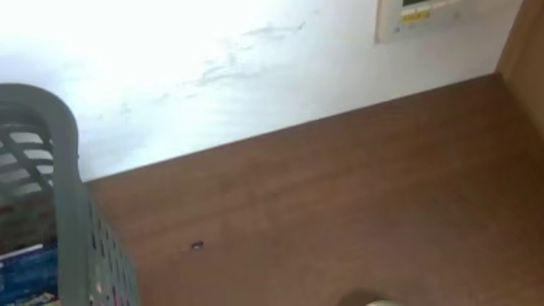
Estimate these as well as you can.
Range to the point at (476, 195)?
618 millimeters.
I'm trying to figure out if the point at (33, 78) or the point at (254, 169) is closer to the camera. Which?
The point at (33, 78).
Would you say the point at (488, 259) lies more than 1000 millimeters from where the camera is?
No.
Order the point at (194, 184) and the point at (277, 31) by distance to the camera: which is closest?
The point at (277, 31).
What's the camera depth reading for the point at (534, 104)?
669 millimeters.
